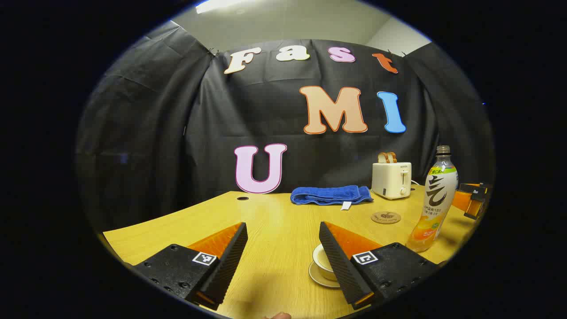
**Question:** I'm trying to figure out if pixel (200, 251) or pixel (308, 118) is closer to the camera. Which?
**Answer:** Pixel (200, 251).

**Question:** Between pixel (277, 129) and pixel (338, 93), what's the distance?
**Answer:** 16.4 in.

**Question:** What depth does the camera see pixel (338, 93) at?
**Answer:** 26.1 in.

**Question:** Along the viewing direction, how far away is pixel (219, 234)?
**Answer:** 4.2 in.

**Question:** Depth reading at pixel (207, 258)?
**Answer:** 2.4 in.

